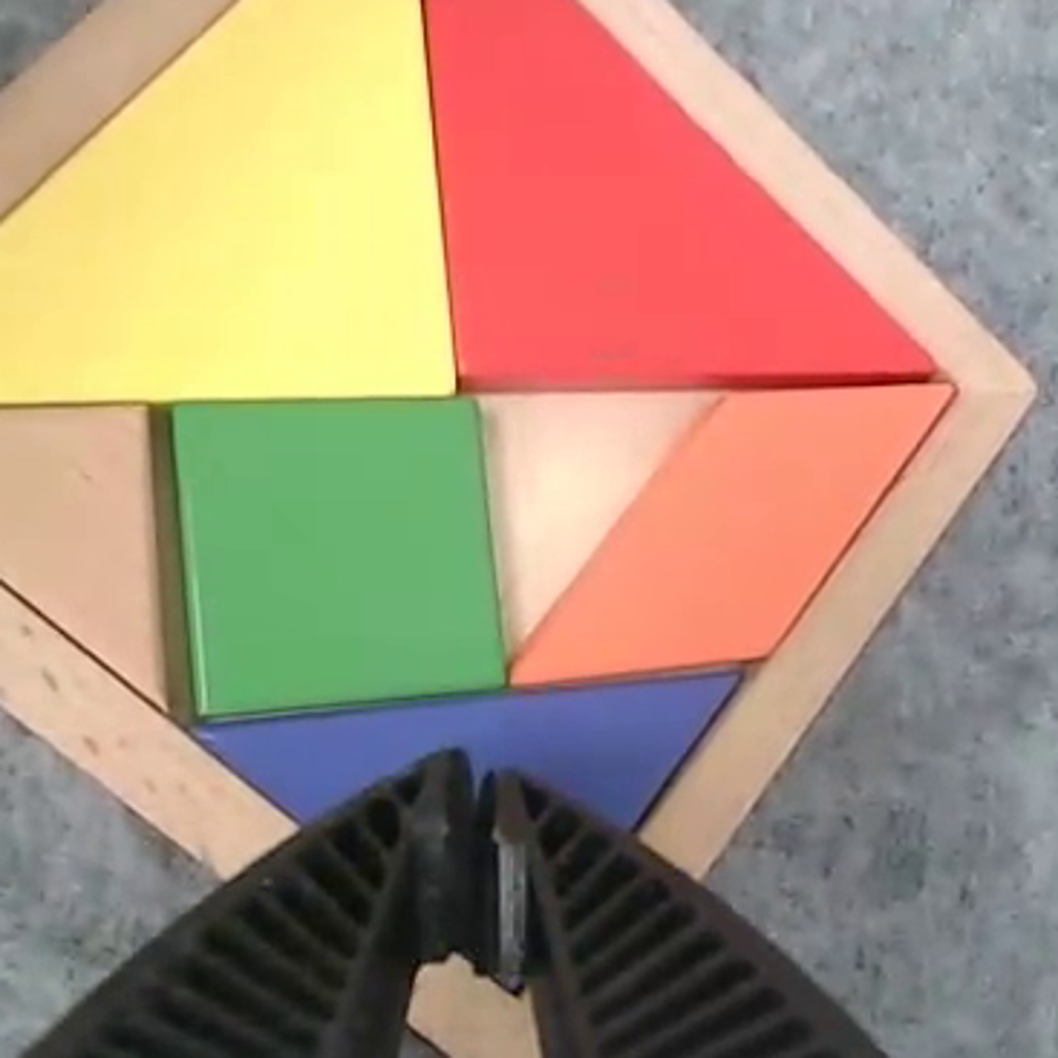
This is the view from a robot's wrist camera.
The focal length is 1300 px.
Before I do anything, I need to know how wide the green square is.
3.6 centimeters.
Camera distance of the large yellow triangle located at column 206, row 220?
15.2 centimeters.
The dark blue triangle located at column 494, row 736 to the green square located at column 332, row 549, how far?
2.9 centimeters.
